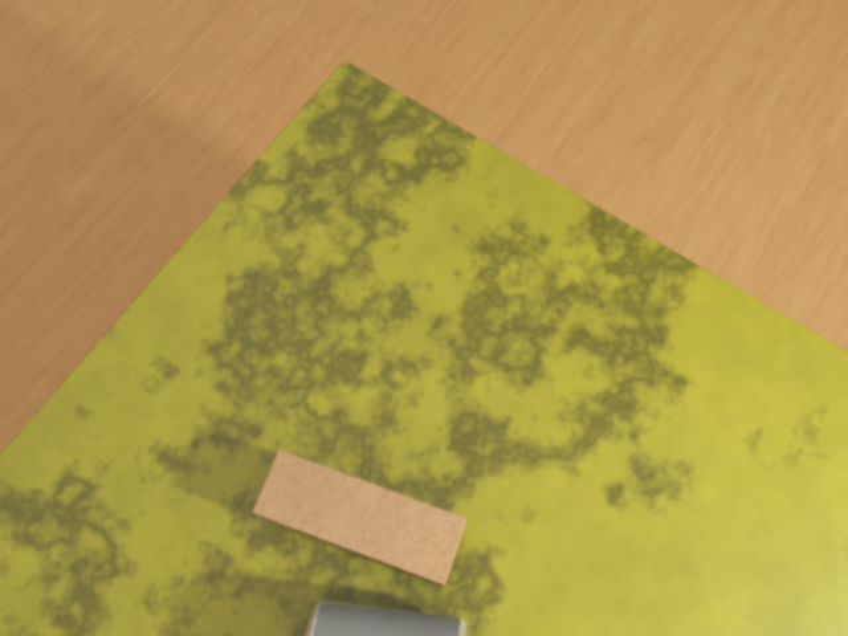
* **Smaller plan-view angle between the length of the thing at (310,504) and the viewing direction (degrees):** 67
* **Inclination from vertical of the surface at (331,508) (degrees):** 90
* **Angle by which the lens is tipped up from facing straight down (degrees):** 20
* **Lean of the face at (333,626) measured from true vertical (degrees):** 54
